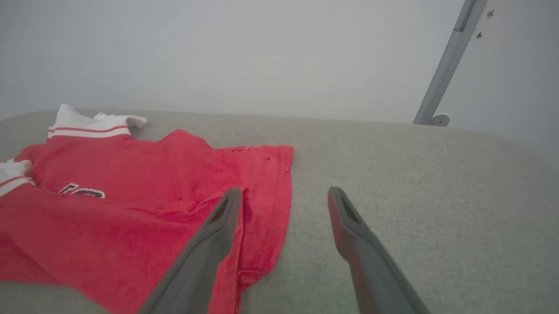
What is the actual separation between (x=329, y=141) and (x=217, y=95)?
14.11 inches

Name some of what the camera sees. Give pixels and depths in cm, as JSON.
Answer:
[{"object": "grey pole", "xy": [450, 61], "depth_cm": 46.5}]

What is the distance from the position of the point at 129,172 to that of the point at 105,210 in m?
0.07

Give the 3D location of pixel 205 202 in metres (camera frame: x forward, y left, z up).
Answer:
(0.224, 0.077, -0.047)

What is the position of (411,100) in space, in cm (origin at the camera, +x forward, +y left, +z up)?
(52.9, -33.0, 14.1)

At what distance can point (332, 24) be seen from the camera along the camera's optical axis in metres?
0.43

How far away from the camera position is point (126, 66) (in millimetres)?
509

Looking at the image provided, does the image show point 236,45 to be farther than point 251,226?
Yes

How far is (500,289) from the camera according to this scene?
0.17 metres

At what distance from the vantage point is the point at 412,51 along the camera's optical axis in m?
0.45

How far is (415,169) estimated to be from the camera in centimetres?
26.9

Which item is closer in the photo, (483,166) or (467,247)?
(467,247)

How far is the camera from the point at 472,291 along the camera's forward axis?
16.9cm

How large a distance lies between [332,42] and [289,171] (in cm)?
33.9

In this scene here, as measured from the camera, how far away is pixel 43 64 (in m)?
0.51

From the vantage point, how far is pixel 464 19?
40.0 cm

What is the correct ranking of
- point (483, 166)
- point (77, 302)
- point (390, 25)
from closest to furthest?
point (77, 302), point (483, 166), point (390, 25)

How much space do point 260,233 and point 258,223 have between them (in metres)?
0.01
